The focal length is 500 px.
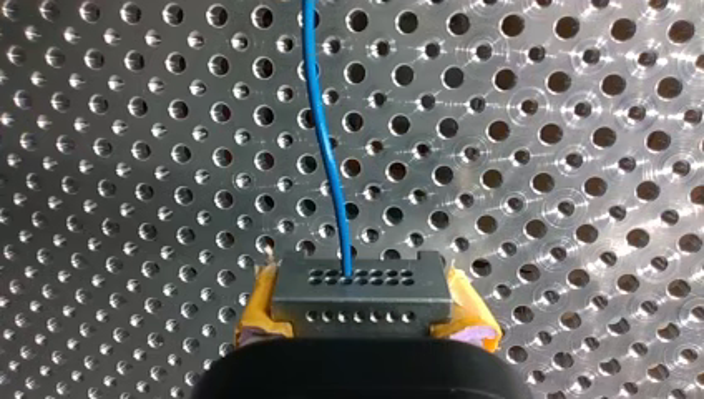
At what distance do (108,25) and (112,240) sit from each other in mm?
102

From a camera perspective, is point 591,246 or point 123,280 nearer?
point 591,246

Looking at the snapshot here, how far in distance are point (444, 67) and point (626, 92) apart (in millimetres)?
70

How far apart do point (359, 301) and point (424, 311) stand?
0.59 inches

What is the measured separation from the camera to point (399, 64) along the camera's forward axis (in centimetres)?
20.5

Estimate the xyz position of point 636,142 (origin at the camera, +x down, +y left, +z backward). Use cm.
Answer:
(-2.8, -11.1, -19.7)

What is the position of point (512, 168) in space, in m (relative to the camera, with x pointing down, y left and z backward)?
(-0.019, -0.066, -0.208)

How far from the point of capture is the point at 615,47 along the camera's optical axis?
18.9cm

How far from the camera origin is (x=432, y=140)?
21.1cm

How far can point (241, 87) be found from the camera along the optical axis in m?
0.221

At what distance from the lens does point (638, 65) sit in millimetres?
190

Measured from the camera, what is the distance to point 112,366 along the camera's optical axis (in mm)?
276

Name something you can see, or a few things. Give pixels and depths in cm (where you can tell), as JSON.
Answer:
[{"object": "table", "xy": [581, 167], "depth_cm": 20.3}, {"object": "connector", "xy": [362, 288], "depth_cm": 11.7}, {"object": "blue cable", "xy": [327, 150]}]

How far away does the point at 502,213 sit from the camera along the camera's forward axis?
0.703ft

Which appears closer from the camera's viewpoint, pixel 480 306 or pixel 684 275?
pixel 480 306

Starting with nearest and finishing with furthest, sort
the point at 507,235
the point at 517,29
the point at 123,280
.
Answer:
the point at 517,29
the point at 507,235
the point at 123,280

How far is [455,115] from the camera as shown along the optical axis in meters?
0.206

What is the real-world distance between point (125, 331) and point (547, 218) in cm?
22.2
